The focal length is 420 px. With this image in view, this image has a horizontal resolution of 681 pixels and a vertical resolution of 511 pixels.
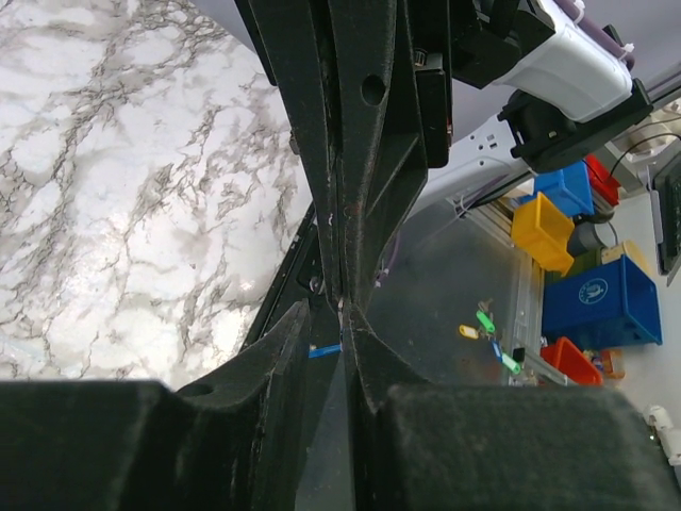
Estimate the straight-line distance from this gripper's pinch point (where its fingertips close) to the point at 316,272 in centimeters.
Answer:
51.4

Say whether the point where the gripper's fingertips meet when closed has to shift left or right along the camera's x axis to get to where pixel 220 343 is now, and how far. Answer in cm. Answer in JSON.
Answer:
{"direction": "left", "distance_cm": 15.5}

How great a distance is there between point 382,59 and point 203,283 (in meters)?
0.484

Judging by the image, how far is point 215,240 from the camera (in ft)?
1.942

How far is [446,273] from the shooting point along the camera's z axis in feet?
2.737

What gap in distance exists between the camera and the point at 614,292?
6.768ft

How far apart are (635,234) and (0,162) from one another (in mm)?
3010

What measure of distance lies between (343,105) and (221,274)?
476mm

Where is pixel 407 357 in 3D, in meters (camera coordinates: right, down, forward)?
(0.108, 0.164, 0.709)

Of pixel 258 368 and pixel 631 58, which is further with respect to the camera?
pixel 631 58

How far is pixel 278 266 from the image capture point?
0.635 meters

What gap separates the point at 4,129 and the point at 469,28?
543 mm

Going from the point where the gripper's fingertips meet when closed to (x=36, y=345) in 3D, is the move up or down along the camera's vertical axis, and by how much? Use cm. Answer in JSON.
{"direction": "down", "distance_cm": 7.2}

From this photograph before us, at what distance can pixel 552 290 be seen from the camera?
95.84 inches

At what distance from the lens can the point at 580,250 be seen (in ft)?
8.209

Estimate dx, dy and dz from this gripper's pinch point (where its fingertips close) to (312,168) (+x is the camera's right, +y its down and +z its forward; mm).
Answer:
(-5, -52, 2)

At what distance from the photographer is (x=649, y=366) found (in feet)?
6.805

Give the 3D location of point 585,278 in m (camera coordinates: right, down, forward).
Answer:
(1.336, 0.098, 2.278)

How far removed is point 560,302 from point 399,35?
250.1 centimetres

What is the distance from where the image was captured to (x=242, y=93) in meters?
0.705

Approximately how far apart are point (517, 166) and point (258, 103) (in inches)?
17.86

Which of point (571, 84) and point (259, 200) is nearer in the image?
point (571, 84)

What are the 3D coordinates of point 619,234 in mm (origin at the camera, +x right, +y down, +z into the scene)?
(1748, -163, 2609)

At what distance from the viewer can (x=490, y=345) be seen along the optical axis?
83.2 centimetres

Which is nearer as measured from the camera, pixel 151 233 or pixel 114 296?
pixel 114 296

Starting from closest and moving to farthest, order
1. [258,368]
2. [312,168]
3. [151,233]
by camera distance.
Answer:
[258,368] < [312,168] < [151,233]

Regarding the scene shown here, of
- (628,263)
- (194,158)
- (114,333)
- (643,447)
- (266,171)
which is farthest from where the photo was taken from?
(628,263)
